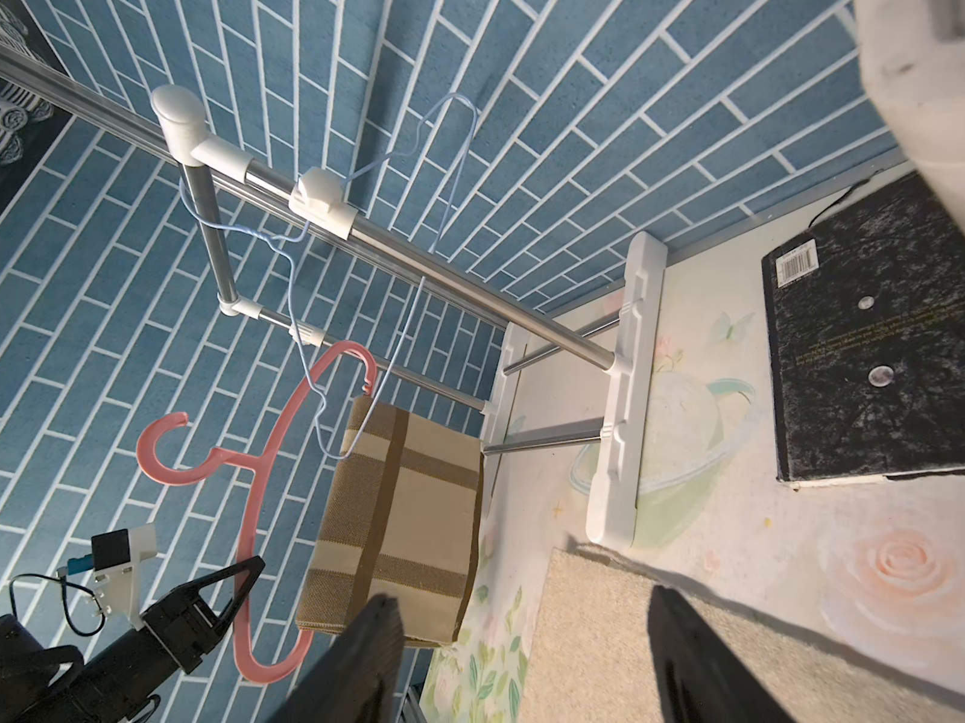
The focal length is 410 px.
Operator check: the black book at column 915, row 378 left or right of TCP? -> Right, that's it.
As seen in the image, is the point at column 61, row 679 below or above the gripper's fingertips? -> In the image, the point at column 61, row 679 is below the gripper's fingertips.
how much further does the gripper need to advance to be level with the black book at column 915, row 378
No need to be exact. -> 0.18 meters from the fingertips.
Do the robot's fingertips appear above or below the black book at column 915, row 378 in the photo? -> In the photo, the robot's fingertips are below the black book at column 915, row 378.
